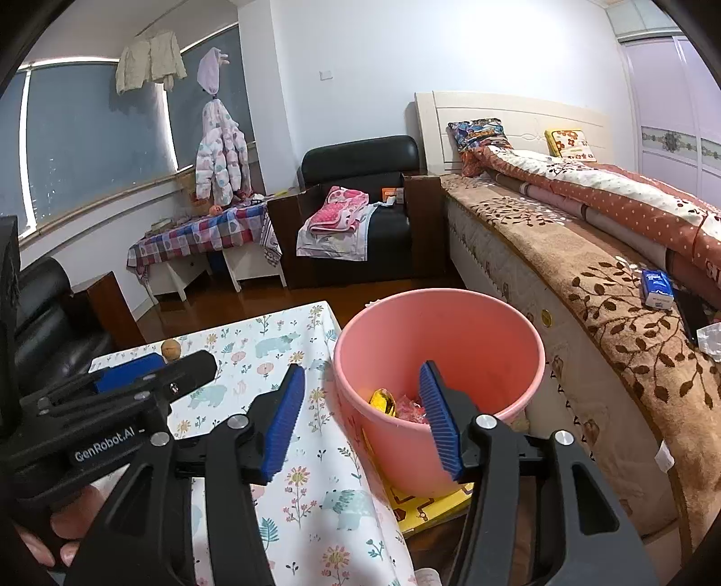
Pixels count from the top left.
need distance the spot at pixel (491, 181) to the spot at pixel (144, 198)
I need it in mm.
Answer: 2503 mm
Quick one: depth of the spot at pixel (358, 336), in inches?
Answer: 12.9 in
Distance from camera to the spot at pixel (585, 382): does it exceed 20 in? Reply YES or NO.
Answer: NO
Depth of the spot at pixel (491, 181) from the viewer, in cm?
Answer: 126.0 cm
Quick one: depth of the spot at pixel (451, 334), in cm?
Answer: 38.0 cm
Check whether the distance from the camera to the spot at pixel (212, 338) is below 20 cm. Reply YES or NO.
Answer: NO
